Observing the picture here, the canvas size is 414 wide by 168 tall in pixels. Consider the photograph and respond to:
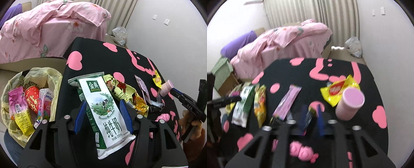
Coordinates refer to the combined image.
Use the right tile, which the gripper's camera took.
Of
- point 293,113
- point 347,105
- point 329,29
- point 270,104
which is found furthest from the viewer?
point 329,29

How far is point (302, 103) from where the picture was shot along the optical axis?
214 mm

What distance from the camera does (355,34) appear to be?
147.4cm

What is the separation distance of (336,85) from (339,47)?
2083 millimetres

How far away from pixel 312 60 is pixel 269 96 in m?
0.27

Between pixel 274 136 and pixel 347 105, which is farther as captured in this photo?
pixel 347 105

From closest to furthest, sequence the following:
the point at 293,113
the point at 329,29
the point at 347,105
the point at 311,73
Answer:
the point at 347,105, the point at 293,113, the point at 311,73, the point at 329,29

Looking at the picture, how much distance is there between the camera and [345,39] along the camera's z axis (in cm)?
168.5

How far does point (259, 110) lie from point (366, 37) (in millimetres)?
1723

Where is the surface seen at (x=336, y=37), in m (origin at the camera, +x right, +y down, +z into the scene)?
(0.668, -1.295, 1.732)

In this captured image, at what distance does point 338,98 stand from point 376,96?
14.8cm

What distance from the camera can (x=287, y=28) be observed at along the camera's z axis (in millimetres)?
415

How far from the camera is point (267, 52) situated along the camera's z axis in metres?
0.53

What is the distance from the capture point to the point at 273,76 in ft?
1.05

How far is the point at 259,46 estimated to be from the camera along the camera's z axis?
53.7 centimetres

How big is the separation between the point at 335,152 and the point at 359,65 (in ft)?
1.25

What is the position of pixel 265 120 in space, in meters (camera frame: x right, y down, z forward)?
(-0.123, 0.092, 0.180)

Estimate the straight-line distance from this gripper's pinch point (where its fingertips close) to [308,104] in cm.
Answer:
8.3

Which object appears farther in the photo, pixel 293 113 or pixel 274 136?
pixel 293 113

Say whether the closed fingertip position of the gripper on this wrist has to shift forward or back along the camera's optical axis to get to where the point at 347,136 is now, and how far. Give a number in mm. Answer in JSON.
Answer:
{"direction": "back", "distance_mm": 65}

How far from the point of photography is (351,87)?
0.15 meters

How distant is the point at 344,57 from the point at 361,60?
0.38 m

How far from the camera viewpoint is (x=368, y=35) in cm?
88.0

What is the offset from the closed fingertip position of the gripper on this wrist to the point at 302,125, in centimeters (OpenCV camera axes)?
(-1.1, 0.7, -4.9)

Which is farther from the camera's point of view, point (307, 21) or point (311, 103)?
point (307, 21)

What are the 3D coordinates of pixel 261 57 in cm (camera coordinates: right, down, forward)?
(-44.2, -26.6, 58.8)

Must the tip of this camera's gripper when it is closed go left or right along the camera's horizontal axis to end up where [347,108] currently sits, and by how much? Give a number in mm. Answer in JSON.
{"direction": "right", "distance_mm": 69}
